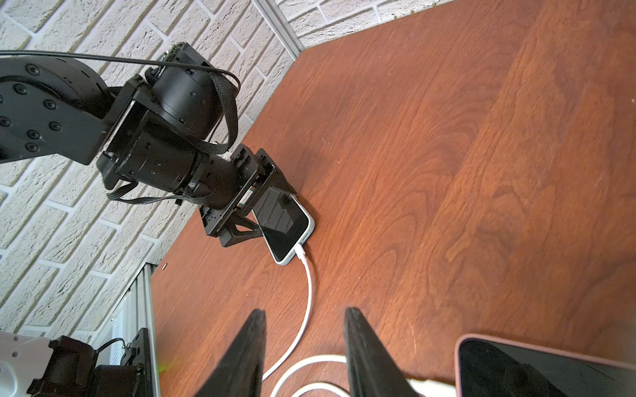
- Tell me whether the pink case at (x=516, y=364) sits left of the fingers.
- no
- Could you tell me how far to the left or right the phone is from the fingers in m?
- left 0.032 m
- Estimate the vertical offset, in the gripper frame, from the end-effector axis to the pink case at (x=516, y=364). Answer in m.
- down 0.061 m
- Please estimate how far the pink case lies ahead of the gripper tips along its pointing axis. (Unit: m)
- ~0.018 m
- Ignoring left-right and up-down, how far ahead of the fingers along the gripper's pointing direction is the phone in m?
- ~0.193 m
